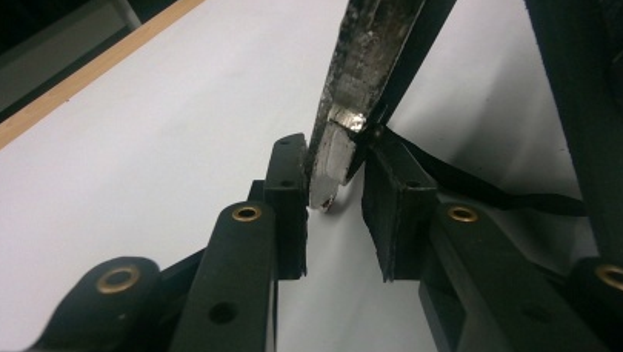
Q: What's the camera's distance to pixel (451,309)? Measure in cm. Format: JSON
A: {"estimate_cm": 7.6}
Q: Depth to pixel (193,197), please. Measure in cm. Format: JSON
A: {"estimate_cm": 18.7}
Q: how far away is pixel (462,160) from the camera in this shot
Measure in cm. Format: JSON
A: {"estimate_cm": 16.5}
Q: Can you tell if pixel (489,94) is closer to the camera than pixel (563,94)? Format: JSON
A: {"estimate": false}
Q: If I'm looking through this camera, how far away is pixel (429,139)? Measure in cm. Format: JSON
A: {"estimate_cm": 17.9}
